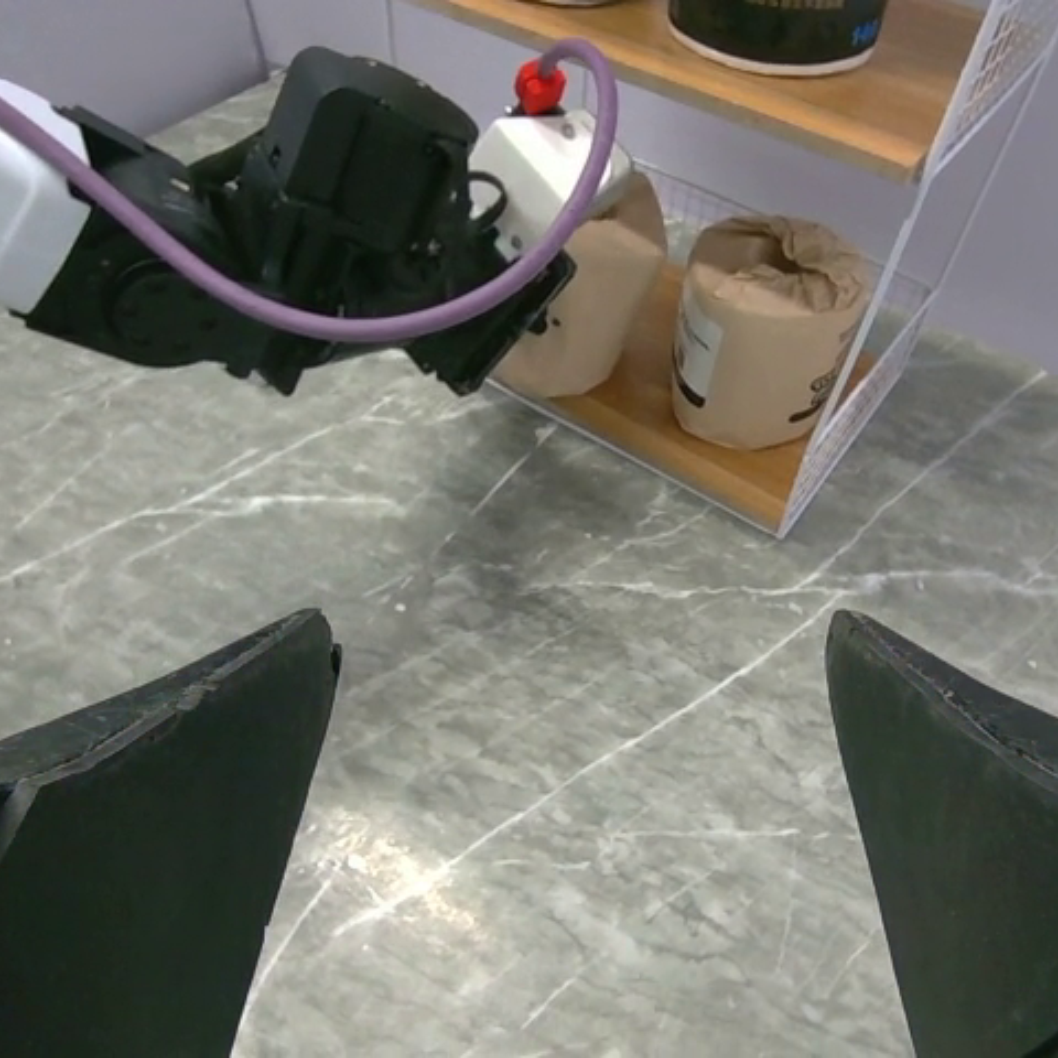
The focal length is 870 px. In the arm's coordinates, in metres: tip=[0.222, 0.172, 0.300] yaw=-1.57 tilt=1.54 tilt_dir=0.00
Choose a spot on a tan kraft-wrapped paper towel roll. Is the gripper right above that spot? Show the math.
Tan kraft-wrapped paper towel roll: at (774, 303)
Going straight down, the gripper lands at: (559, 978)
Offset right in the picture ≈ 0.107 m
Offset up in the picture ≈ 0.322 m
Picture right, in the arm's axes = (cos(yaw), sin(yaw)) = (cos(-1.57), sin(-1.57)) = (0.001, -1.000)
Picture up, in the arm's axes = (-sin(yaw), cos(yaw)) = (1.000, 0.001)
Move = offset right * picture right + offset up * picture up = 0.107 * (0.001, -1.000) + 0.322 * (1.000, 0.001) = (0.322, -0.107) m
Target = tip + move = (0.222, 0.172) + (0.322, -0.107) = (0.544, 0.065) m
Distance to move = sqrt(0.322^2 + (-0.107)^2) = 0.339 m
Lined up (within 0.02 m)? 0.339 >= 0.02, so no
